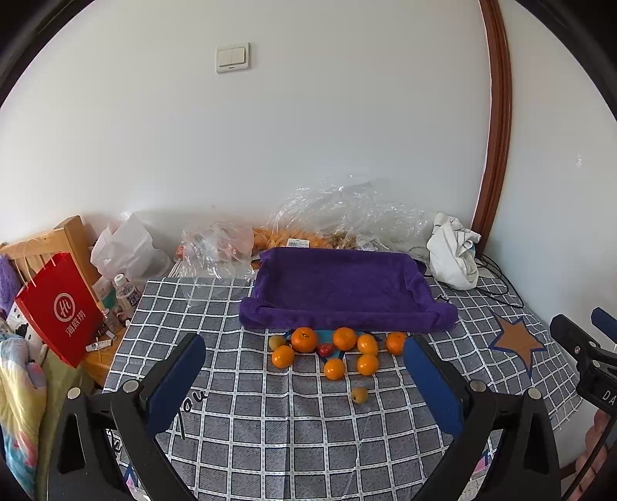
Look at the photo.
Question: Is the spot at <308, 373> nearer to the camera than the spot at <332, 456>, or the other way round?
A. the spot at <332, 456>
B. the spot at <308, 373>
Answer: A

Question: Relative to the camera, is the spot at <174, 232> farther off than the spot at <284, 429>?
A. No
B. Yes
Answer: B

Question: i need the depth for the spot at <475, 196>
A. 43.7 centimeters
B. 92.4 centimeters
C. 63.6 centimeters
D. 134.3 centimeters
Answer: C

